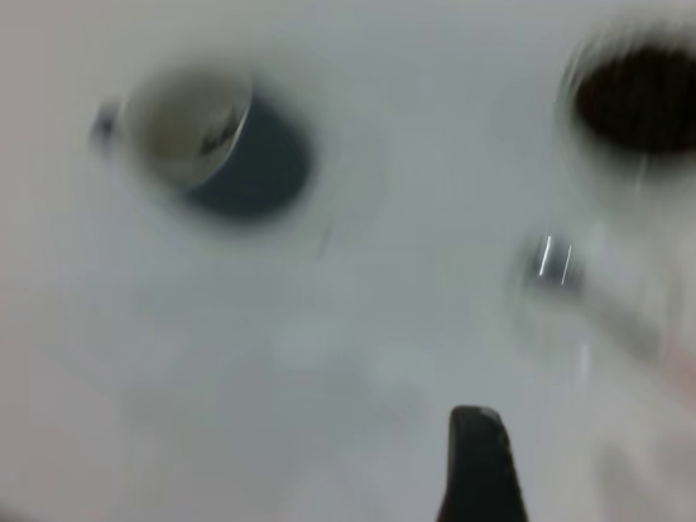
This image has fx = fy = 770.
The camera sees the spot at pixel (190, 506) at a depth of 45.0 cm.
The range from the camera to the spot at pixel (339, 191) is 45.9 cm.
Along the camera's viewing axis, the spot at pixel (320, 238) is 45.7 cm out.
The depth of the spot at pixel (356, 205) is 45.4 cm.
